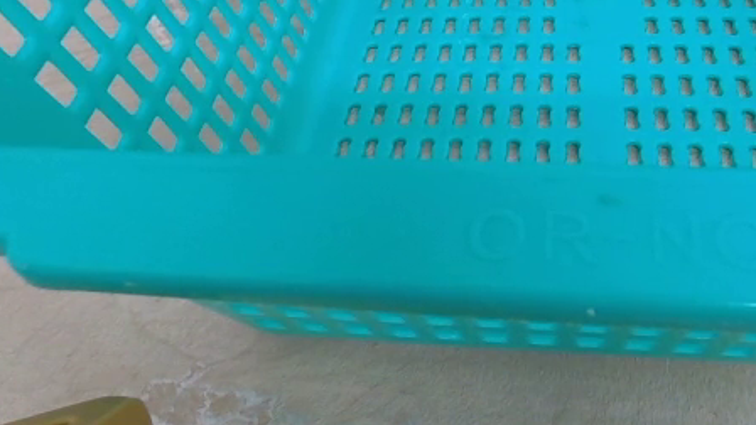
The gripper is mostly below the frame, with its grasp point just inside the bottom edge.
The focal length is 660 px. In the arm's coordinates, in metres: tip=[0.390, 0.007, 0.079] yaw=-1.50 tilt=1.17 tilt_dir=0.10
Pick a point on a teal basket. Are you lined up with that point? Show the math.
Teal basket: at (628, 64)
Where the gripper would land if lowered straight down: (474, 417)
Gap right in the image ≈ 0.047 m
Gap up in the image ≈ 0.139 m
Image right, in the arm's axes = (cos(yaw), sin(yaw)) = (cos(-1.50), sin(-1.50)) = (0.071, -0.997)
Image up, in the arm's axes = (-sin(yaw), cos(yaw)) = (0.997, 0.071)
Move = gap right × image right + gap up × image up = 0.047 × (0.071, -0.997) + 0.139 × (0.997, 0.071) = (0.142, -0.037) m
Target = tip + move = (0.390, 0.007) + (0.142, -0.037) = (0.532, -0.030) m
Length of the move = √(0.142² + (-0.037)²) = 0.147 m
Lined up (within 0.02 m)? 0.147 ≥ 0.02, so no
